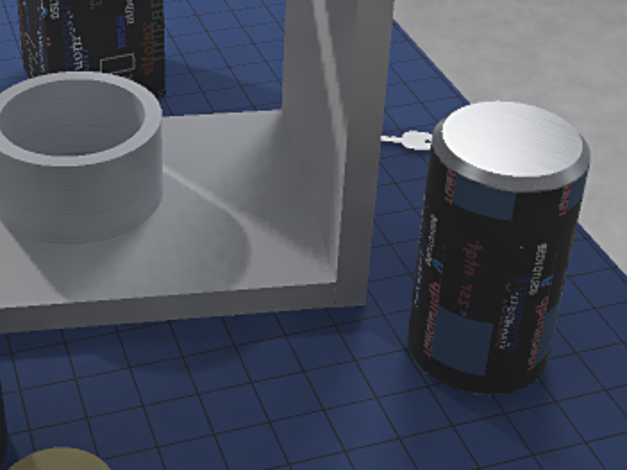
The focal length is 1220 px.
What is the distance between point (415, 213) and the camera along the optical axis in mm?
678

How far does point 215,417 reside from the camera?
1.798ft

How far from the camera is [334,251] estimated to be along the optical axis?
59.9cm

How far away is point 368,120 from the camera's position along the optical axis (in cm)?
54.7

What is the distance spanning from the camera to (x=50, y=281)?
1.940ft

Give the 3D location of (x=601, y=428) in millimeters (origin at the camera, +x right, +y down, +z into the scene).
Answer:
(127, 85, 557)

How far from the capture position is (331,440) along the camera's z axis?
0.541 m

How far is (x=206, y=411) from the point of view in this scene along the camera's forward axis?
550 mm

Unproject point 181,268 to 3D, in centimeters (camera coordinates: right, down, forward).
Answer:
(-6.6, 1.7, 60.4)

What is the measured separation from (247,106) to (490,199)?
0.956 feet

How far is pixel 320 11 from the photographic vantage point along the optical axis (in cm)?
58.8

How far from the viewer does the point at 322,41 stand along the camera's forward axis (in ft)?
1.934

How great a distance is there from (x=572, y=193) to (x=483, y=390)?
0.107 m

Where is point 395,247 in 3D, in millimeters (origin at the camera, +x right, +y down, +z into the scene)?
(44, 6, 653)
